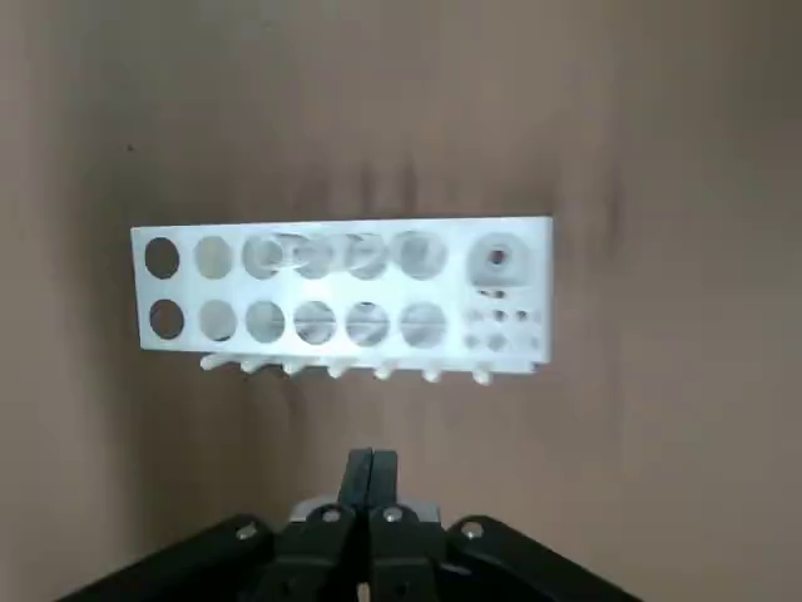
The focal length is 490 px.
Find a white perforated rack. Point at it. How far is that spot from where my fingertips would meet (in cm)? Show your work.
Where the fingertips would meet: pixel (376, 473), depth ≈ 15.6 cm
White perforated rack: pixel (435, 297), depth ≈ 23.5 cm
Forward = object depth - fingertip depth = 23.5 - 15.6 = 7.9 cm
Right of the fingertips ≈ 2.4 cm
Down from the fingertips ≈ -5.7 cm
Total distance = sqrt(forward^2 + right^2 + down^2) = sqrt(7.9^2 + 2.4^2 + (-5.7)^2) = 10.0 cm
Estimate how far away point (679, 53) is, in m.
0.284
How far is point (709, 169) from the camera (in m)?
0.289
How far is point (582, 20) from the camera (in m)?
0.292
